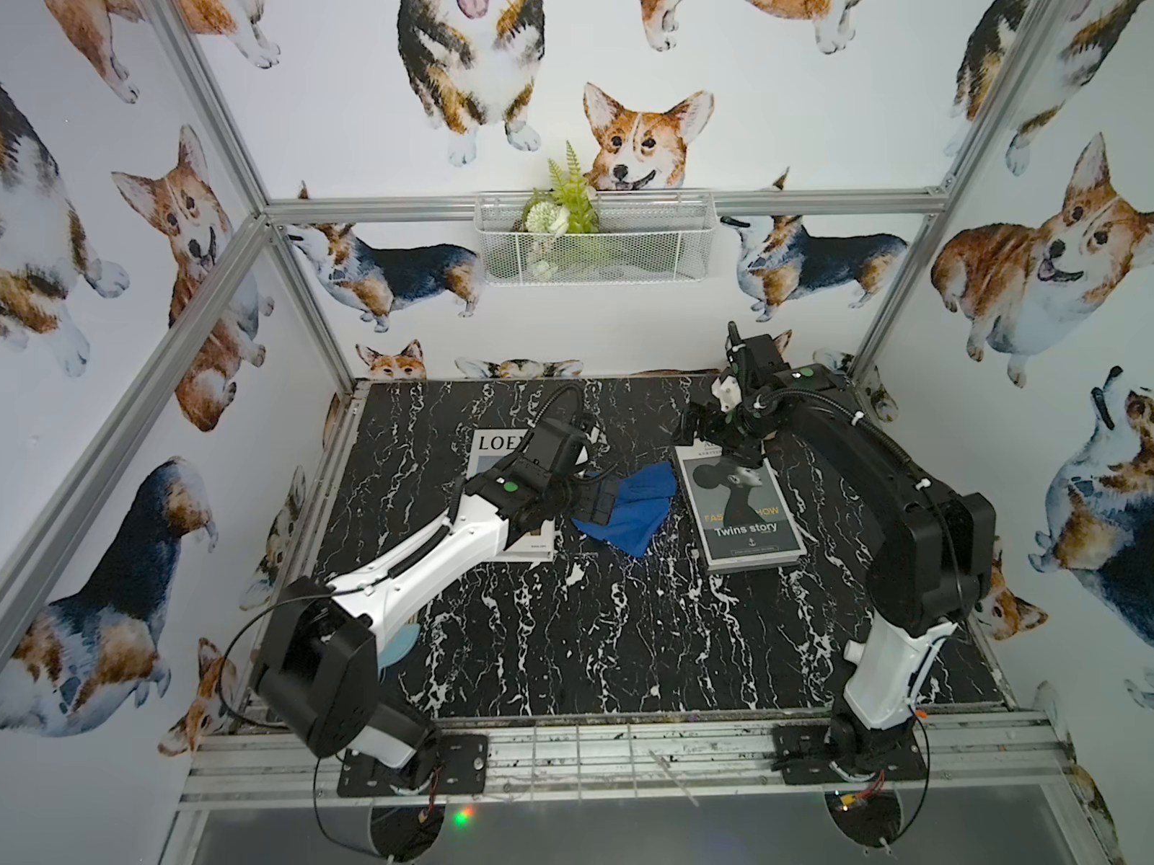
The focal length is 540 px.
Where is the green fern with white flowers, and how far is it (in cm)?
(567, 208), 83.3 cm
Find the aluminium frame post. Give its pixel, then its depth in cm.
(942, 198), 93.6 cm
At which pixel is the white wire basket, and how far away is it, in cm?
(671, 235), 85.6 cm
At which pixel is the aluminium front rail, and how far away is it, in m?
(995, 750), 0.776 m
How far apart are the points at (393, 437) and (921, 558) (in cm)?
97.2
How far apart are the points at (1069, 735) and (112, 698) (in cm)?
124.3
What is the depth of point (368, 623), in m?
0.440
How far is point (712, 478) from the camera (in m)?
1.025
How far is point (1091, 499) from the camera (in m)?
0.719
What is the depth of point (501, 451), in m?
1.064
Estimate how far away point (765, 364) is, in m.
0.717
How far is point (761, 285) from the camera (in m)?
1.105
